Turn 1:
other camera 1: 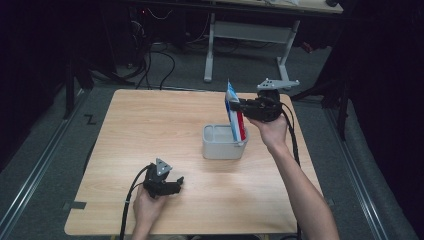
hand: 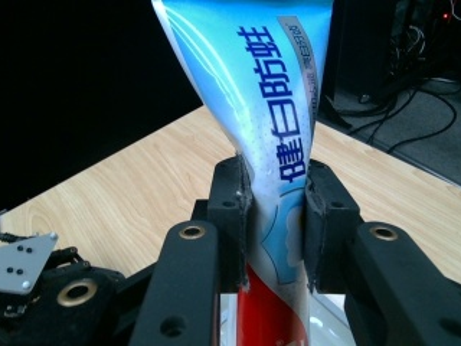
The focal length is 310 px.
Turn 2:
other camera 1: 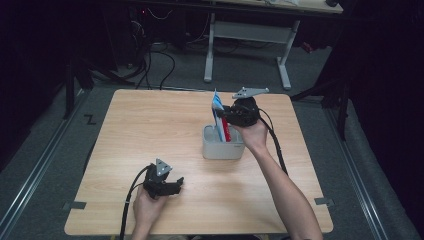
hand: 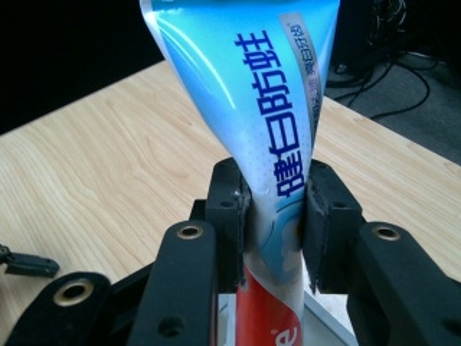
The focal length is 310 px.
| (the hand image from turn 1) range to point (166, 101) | 822 mm. |
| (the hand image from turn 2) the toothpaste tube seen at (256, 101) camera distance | 81 mm. |
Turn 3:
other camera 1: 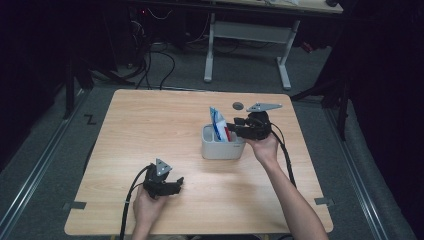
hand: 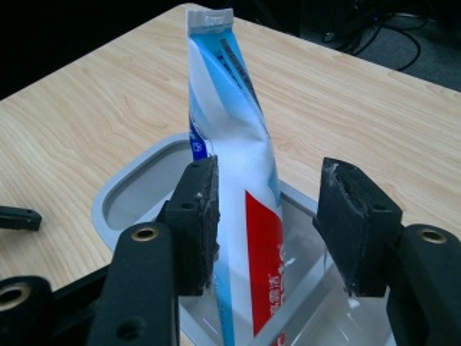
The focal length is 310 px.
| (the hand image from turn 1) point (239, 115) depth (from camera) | 82 mm. |
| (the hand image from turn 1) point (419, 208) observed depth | 380 mm. |
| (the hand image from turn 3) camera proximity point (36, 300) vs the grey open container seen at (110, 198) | Point (36, 300). |
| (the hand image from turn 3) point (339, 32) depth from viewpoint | 1462 mm. |
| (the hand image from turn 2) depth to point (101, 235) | 329 mm. |
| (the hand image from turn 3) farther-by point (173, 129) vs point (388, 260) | 289 mm. |
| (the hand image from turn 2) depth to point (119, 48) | 681 mm. |
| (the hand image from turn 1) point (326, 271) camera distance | 79 mm. |
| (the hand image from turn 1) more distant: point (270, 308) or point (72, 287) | Point (270, 308). |
